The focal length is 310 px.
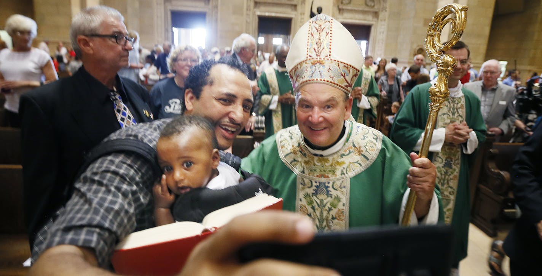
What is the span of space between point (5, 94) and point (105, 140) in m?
3.97

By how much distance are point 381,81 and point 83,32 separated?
25.8 feet

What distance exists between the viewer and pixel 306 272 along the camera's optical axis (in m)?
0.36

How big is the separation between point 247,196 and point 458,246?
9.53 feet

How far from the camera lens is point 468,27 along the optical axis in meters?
12.3

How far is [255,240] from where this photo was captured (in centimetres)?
35

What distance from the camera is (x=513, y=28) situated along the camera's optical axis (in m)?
16.8

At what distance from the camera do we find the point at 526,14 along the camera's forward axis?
1595 centimetres

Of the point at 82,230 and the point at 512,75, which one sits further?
the point at 512,75

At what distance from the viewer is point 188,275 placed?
15.4 inches

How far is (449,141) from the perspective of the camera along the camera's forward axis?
114 inches

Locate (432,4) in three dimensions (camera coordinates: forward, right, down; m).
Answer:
(14.50, 7.58, -6.27)

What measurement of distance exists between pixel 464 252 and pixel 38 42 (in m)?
13.9

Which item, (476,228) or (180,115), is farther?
(476,228)

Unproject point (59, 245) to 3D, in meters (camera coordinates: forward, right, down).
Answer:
(0.61, -0.42, 0.21)

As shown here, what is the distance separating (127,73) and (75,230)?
4915 mm

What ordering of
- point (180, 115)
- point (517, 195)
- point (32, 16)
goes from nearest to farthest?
point (180, 115) → point (517, 195) → point (32, 16)

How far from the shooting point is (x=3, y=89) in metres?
3.51

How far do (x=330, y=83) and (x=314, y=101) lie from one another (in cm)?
14

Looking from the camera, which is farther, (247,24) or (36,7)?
(247,24)

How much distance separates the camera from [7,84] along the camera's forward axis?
3.51 metres

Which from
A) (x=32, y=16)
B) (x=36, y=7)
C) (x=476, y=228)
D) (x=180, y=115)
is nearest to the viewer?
(x=180, y=115)

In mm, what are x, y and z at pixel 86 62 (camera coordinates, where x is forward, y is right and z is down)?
(1507, -901, -366)
